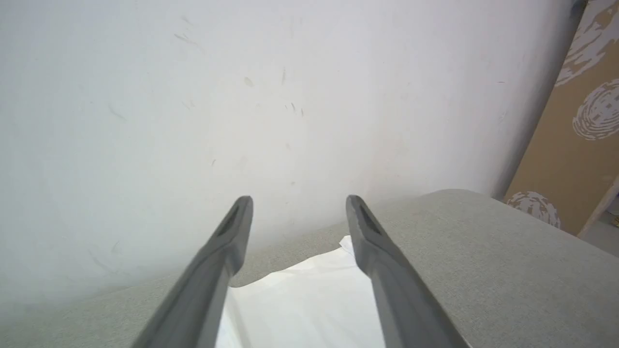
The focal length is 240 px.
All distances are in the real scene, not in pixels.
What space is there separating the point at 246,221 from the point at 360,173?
52.6 centimetres

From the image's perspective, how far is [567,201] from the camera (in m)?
0.74

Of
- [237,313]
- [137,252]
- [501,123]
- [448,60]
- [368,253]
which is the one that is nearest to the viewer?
[368,253]

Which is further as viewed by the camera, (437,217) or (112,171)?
(437,217)

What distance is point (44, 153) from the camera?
32.3cm

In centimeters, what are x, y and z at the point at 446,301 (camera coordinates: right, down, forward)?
(17.3, 16.6, 29.1)

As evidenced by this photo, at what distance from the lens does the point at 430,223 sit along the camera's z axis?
0.45 m

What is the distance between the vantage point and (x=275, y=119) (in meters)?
0.45

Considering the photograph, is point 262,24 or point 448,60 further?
point 448,60

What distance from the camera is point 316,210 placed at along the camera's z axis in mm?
588

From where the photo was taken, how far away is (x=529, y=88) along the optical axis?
759 millimetres

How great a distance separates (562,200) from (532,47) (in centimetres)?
50.8

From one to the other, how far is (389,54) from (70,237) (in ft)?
2.23

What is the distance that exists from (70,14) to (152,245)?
0.39 metres

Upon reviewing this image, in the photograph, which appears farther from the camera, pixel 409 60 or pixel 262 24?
pixel 409 60

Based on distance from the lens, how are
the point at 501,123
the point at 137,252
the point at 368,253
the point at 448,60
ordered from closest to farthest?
the point at 368,253 < the point at 137,252 < the point at 448,60 < the point at 501,123

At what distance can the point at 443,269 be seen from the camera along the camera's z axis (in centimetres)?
34.0

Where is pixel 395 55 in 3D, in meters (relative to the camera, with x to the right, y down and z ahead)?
(0.184, -0.240, 0.495)

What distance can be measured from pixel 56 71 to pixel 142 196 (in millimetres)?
214

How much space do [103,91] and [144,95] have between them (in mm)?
51

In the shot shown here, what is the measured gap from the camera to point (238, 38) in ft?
1.20

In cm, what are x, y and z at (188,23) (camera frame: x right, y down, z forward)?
(-16.9, -20.8, 33.2)

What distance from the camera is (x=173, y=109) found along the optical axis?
37.0 centimetres
